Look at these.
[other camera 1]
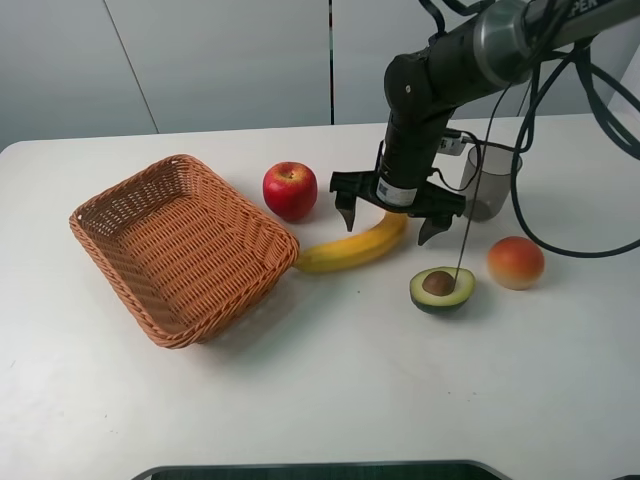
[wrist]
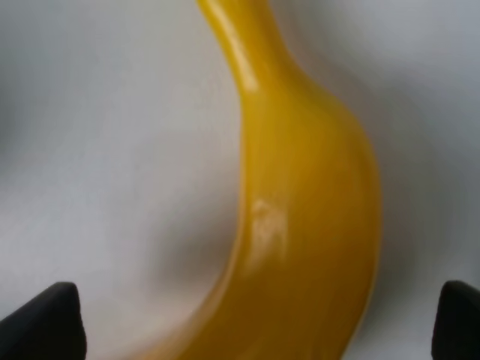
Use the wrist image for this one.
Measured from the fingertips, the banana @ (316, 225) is 2.6 centimeters away.
